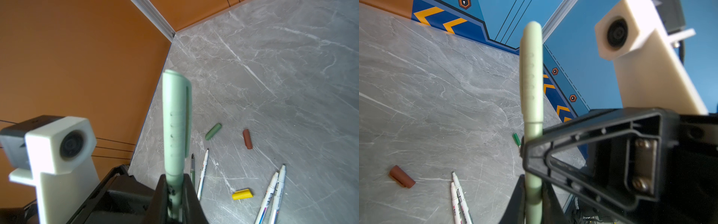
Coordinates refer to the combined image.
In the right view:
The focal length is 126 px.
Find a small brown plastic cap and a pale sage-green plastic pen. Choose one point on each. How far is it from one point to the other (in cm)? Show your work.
Small brown plastic cap: at (402, 176), depth ≈ 20.8 cm
Pale sage-green plastic pen: at (532, 130), depth ≈ 7.6 cm
Offset in the image plane ≈ 23.7 cm
Depth offset = 20.8 - 7.6 = 13.2 cm
Total distance = sqrt(offset in the image plane^2 + depth offset^2) = sqrt(23.7^2 + 13.2^2) = 27.1 cm
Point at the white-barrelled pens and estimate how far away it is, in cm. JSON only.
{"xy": [458, 193], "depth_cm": 24.8}
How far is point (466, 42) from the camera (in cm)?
52.2
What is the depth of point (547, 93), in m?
0.832
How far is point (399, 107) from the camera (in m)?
0.263
